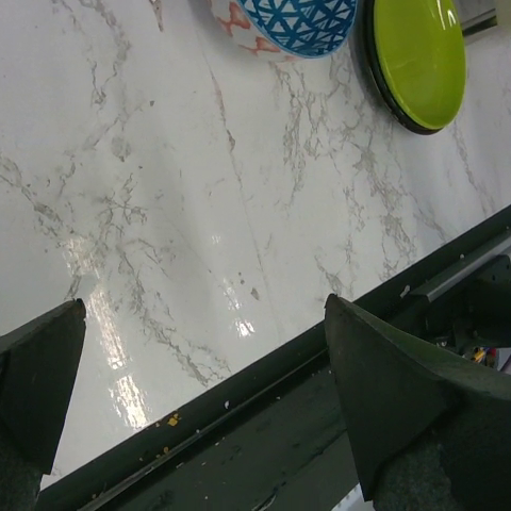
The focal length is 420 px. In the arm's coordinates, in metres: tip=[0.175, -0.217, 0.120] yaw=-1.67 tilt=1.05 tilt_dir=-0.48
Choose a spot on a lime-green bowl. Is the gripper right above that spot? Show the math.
Lime-green bowl: at (418, 34)
Going straight down, the gripper lands at: (100, 299)
Offset right in the picture: about 0.302 m
Offset up in the picture: about 0.249 m
Picture right, in the arm's axes = (cos(yaw), sin(yaw)) = (cos(-1.67), sin(-1.67)) = (-0.099, -0.995)
Picture up, in the arm's axes = (-sin(yaw), cos(yaw)) = (0.995, -0.099)
Move = offset right * picture right + offset up * picture up = 0.302 * (-0.099, -0.995) + 0.249 * (0.995, -0.099) = (0.218, -0.325) m
Goal = tip + move = (0.175, -0.217) + (0.218, -0.325) = (0.393, -0.542) m
Length of the move = sqrt(0.218^2 + (-0.325)^2) = 0.391 m
Lined up (within 0.02 m)? 0.391 >= 0.02, so no
